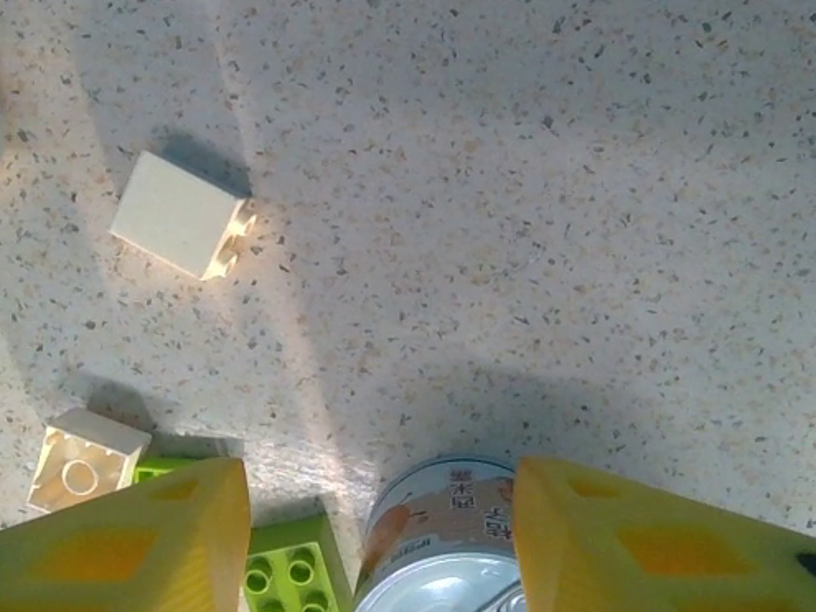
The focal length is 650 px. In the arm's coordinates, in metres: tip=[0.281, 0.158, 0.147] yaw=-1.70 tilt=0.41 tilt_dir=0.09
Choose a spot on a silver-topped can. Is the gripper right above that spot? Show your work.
Silver-topped can: at (442, 566)
Going straight down, the gripper lands at: (413, 325)
Error right in the picture ≈ 0.010 m
Error up in the picture ≈ -0.054 m
Picture right, in the arm's axes = (cos(yaw), sin(yaw)) = (cos(-1.70), sin(-1.70)) = (-0.129, -0.992)
Picture up, in the arm's axes = (-sin(yaw), cos(yaw)) = (0.992, -0.129)
Move = error right × picture right + error up × picture up = 0.010 × (-0.129, -0.992) + (-0.054) × (0.992, -0.129) = (-0.055, -0.003) m
Target = tip + move = (0.281, 0.158) + (-0.055, -0.003) = (0.226, 0.155) m
Distance to move = √((-0.055)² + (-0.003)²) = 0.055 m
Lined up (within 0.02 m)? 0.055 ≥ 0.02, so no
